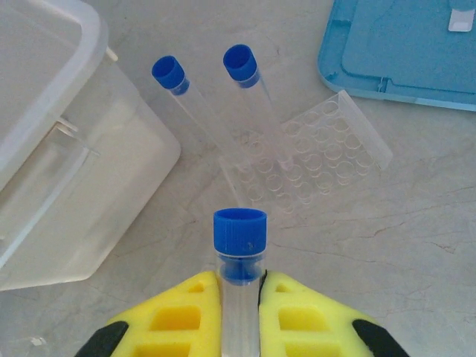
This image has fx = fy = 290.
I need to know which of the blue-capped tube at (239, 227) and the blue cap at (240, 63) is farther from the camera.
the blue cap
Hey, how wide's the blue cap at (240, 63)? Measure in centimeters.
approximately 1.5 centimeters
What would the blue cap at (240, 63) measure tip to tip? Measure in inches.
approximately 0.8 inches
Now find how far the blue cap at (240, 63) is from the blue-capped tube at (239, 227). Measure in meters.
approximately 0.096 meters
